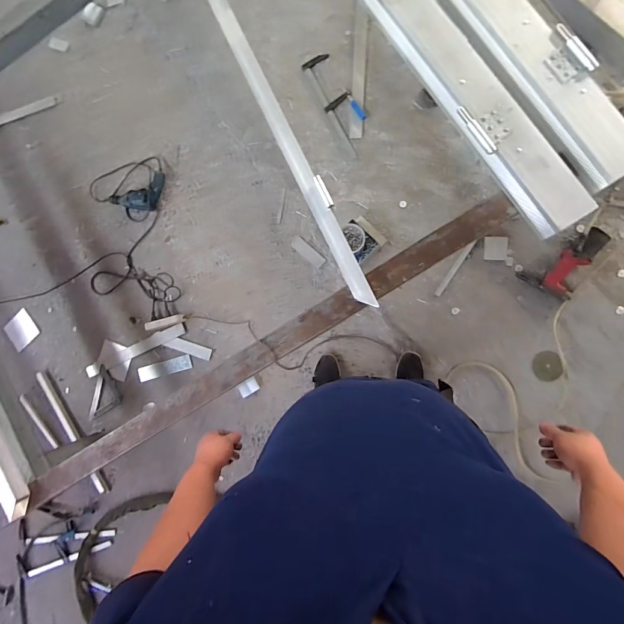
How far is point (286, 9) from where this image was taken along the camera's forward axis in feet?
5.221

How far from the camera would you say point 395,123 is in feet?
5.023

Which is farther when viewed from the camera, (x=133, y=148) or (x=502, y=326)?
(x=133, y=148)

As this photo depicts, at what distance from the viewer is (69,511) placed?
1.411m

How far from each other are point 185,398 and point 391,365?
2.561 feet

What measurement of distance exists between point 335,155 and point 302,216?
0.285 m

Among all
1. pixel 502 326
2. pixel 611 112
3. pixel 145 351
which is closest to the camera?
pixel 611 112

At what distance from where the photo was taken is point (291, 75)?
1.565 meters

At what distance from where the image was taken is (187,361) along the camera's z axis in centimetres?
154.4

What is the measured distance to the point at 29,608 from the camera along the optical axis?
1.568 meters

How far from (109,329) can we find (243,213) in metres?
0.774

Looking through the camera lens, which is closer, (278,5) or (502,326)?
(502,326)

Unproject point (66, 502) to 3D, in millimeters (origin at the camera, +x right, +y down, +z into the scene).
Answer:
(-980, 759, 1437)

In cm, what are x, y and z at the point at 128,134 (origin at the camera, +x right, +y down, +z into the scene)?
(-84.3, -81.3, 165.3)

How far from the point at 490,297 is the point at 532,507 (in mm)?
1253

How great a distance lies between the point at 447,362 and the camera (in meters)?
1.431

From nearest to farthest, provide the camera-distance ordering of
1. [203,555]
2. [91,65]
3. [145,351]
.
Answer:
1. [203,555]
2. [145,351]
3. [91,65]

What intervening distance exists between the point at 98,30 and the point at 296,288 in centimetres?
164.5

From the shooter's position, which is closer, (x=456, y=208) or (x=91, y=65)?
(x=456, y=208)

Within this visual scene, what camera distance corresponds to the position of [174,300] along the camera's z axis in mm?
1566

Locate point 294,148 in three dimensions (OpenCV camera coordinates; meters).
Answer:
(-0.049, -0.465, 1.022)

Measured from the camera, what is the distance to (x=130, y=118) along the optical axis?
1654 millimetres

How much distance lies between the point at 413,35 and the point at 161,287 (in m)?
1.280
